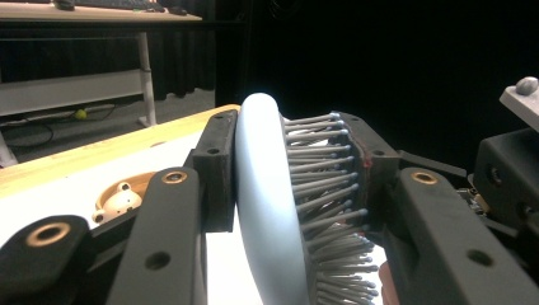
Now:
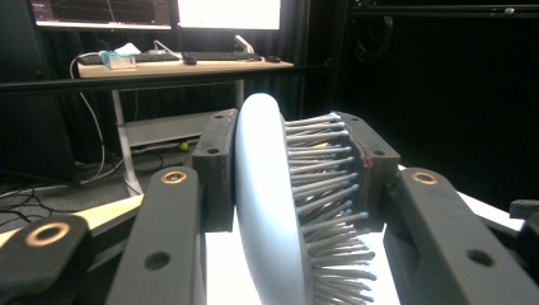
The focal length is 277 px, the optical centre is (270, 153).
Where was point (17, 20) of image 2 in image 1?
out of view
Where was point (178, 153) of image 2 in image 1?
[74, 122]
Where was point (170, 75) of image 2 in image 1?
[31, 20]
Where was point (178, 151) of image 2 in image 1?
[74, 121]
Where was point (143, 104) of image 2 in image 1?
[10, 62]
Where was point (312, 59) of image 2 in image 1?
[222, 13]
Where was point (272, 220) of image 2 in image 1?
moved
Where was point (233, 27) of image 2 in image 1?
out of view
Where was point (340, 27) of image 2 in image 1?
out of view
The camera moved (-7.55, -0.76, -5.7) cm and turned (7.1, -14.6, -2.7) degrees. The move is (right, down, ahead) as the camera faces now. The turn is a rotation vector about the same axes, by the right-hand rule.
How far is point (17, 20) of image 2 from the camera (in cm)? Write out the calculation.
Match in image 1: out of view, so can't triangulate
Depth ≈ 111.4 cm
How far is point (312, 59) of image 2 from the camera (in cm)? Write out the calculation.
Match in image 1: (222, 13)
Lens distortion: small
Corrected for the turn = (222, 13) rotated by (-7.1, 14.6, 2.7) degrees = (299, 54)
Parallax in x = 299 - 312 = -13 px
Pixels from centre = 299 - 270 = 29 px
Depth = (focal length × move right - pixels from centre × move ahead) / parallax = (277 × (-7.55) - 29 × (-5.7)) / (-13) = (-2091.35 - (-165.3)) / (-13) = -1926.05 / (-13) = 148.2 cm
